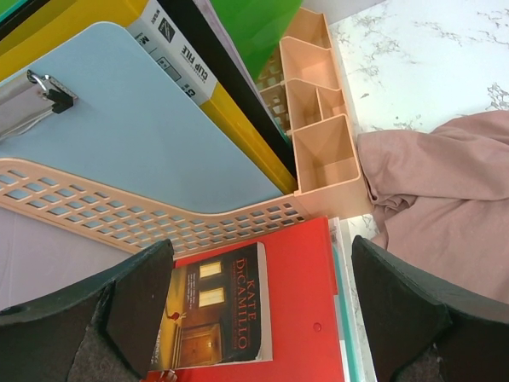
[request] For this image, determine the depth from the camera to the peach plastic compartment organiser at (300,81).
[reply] Around 16.4 in.
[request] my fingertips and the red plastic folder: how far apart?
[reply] Around 9.0 in, I'd say.
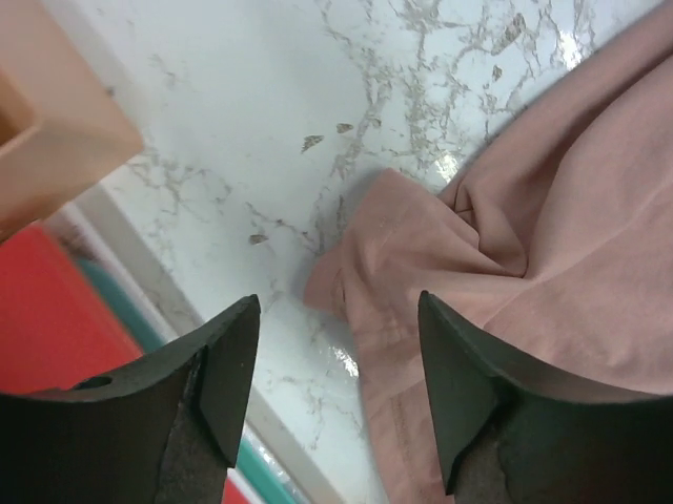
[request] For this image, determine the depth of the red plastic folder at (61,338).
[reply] Around 7.6 in.
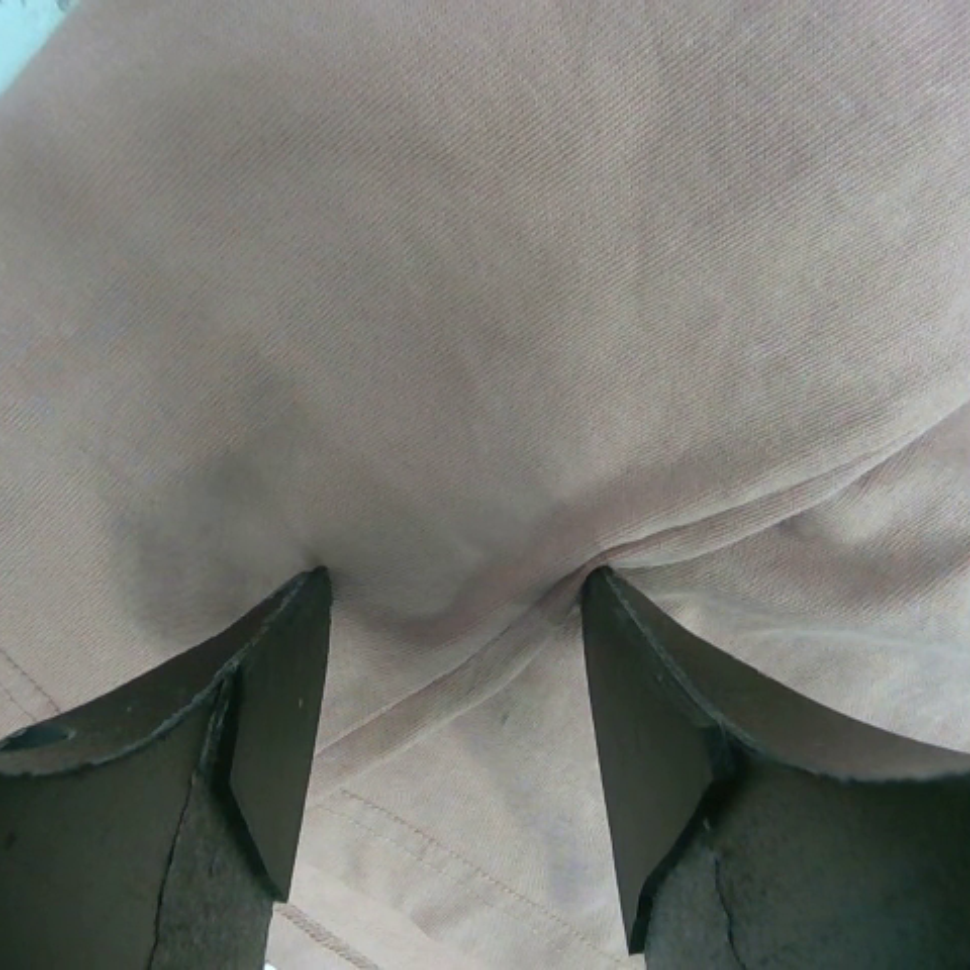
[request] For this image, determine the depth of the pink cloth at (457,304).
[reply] Around 4.9 in.
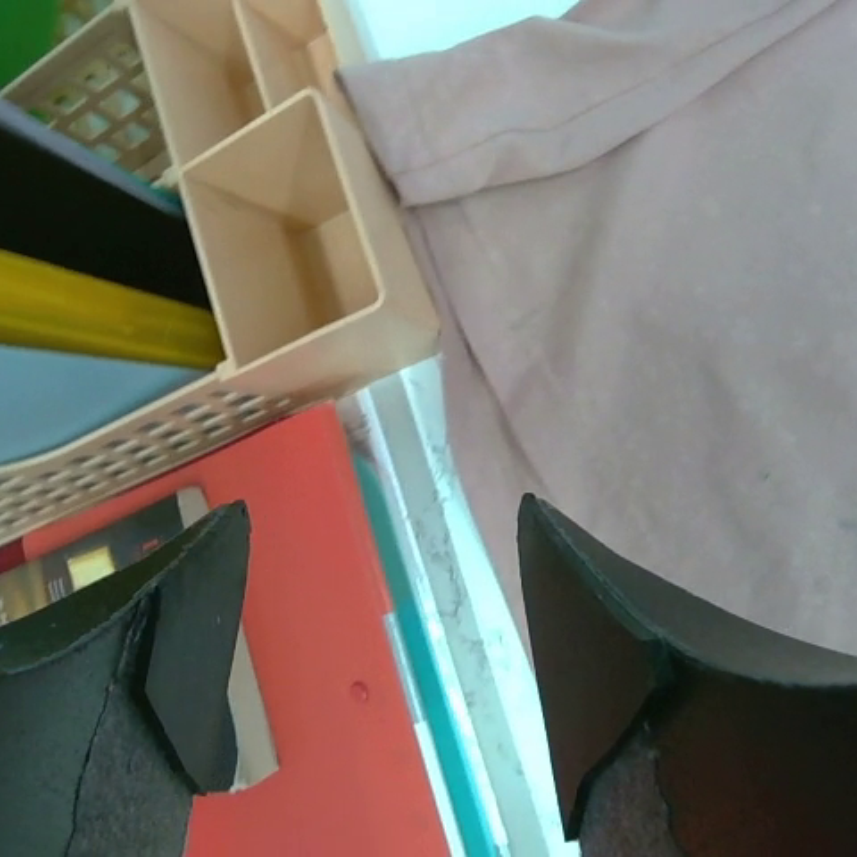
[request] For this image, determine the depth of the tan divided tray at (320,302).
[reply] Around 13.1 in.
